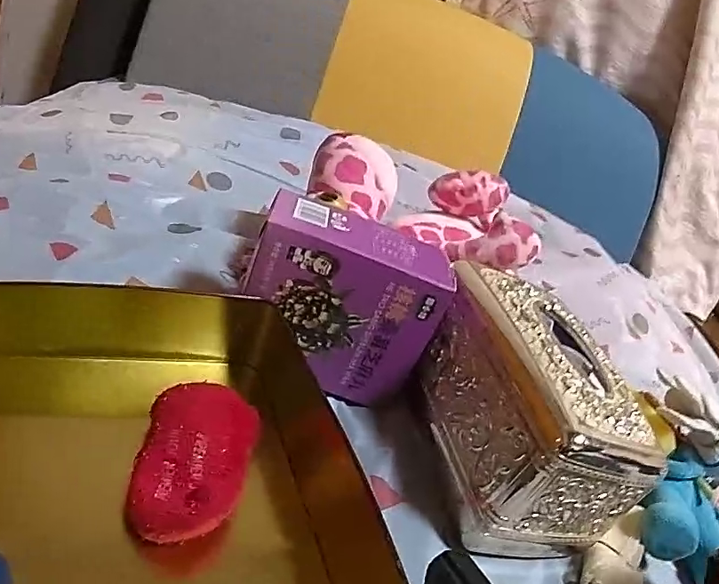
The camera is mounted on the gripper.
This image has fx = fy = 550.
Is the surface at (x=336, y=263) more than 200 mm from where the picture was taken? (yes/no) yes
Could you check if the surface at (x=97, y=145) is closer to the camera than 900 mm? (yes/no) yes
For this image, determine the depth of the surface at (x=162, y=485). 218 mm
